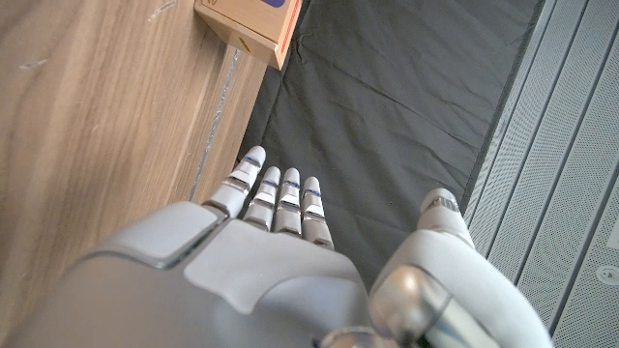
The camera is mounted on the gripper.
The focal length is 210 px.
Order pixel (472, 215) and pixel (517, 57) by distance to the camera: which is closest? Reply in plain English.
Answer:
Pixel (517, 57) is closest.
Length of the straight line joining pixel (279, 112) and pixel (517, 57)? Reply in plain English.
Answer:
Somewhere around 874 millimetres.
camera to pixel (346, 173) distance pls
Reply in plain English.
Answer:
704 millimetres or so.
What is the distance between pixel (346, 173) and pixel (558, 64), measured point to point? Reply in plain English.
Answer:
Close to 1577 millimetres.
